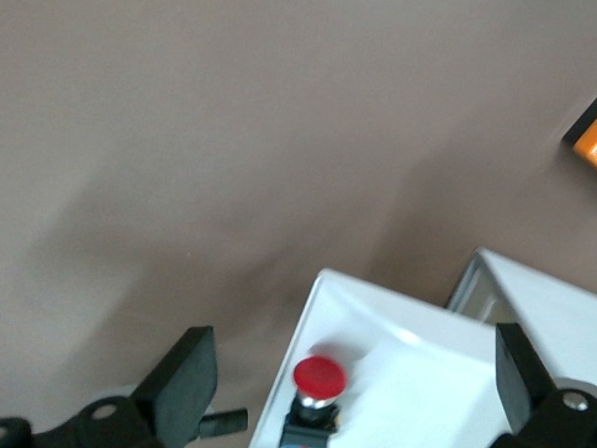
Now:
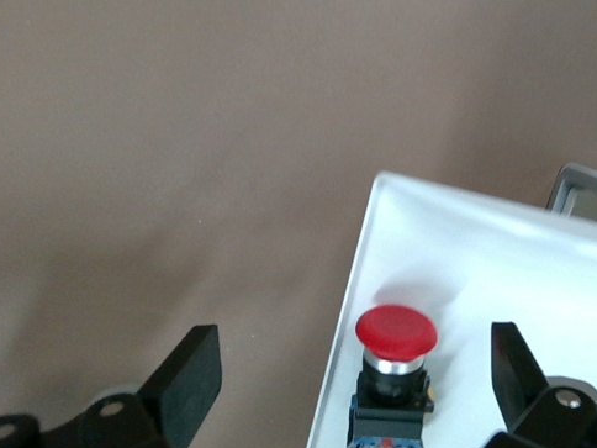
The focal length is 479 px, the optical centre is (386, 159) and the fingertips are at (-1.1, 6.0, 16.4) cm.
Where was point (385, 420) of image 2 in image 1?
[304, 435]
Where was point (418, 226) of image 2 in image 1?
[345, 308]
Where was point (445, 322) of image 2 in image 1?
[355, 372]
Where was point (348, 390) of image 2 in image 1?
[284, 410]
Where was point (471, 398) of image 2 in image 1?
[366, 424]
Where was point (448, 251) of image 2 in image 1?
[363, 327]
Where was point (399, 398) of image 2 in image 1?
[315, 422]
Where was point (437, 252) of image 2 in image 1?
[355, 326]
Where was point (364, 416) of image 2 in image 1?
[291, 431]
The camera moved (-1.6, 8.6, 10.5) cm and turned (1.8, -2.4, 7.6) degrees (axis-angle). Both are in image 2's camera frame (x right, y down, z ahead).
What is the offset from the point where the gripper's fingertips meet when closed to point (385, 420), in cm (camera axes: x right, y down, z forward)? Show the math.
Same point in image 1: (304, 435)
Lens distortion: too large to triangulate
Estimated depth: about 22.1 cm
Right of the camera = (x - centre x) * depth / focal length = (385 - 386) * 22.1 / 479 = 0.0 cm
Down from the camera = (y - centre y) * depth / focal length = (420 - 159) * 22.1 / 479 = 12.0 cm
Offset = (right, down, depth) - fingertips = (0.0, 12.0, 22.1) - (-1.1, 6.0, 16.4) = (1.1, 6.0, 5.7) cm
Between the fingers? no
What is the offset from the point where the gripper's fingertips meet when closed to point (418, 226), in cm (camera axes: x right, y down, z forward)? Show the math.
Same point in image 1: (345, 308)
Lens distortion: small
Corrected for the turn = (345, 308) rotated by (-1.8, 2.4, -7.6) degrees = (386, 327)
Parallax in y = 327 - 226 = 101 px
Pixels from centre = 327 - 159 = 168 px
Depth = (focal length * move down - pixels from centre * move ahead) / parallax = (479 * 8.6 - 168 * 10.5) / 101 = (4119.4 - 1764) / 101 = 2355.4 / 101 = 23.3 cm
Right of the camera = (x - centre x) * depth / focal length = (418 - 386) * 23.3 / 479 = 1.6 cm
Down from the camera = (y - centre y) * depth / focal length = (226 - 159) * 23.3 / 479 = 3.3 cm
Offset = (right, down, depth) - fingertips = (1.6, 3.3, 23.3) - (-1.1, 6.0, 16.4) = (2.7, -2.7, 6.9) cm
Between the fingers? no
